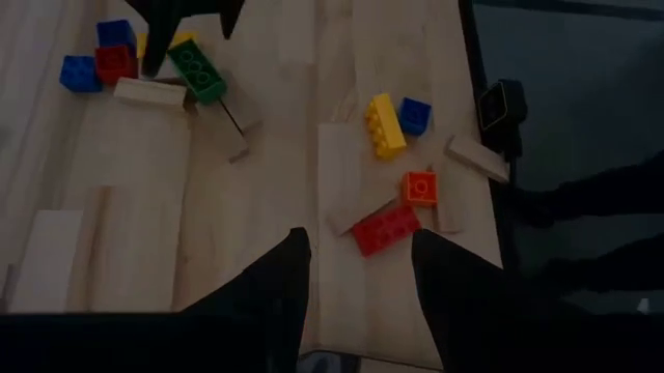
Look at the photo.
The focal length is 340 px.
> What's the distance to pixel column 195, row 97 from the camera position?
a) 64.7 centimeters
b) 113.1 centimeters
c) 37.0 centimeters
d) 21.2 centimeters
c)
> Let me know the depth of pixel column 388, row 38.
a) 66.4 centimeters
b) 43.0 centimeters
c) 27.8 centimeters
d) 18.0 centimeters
b)
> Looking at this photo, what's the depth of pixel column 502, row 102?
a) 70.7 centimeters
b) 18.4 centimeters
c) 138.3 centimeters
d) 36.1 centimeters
d)
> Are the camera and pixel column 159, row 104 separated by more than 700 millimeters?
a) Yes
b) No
b)
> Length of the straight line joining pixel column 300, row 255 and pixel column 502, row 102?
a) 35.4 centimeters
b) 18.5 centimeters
a)
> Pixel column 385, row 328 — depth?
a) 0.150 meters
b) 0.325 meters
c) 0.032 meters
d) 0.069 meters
b)
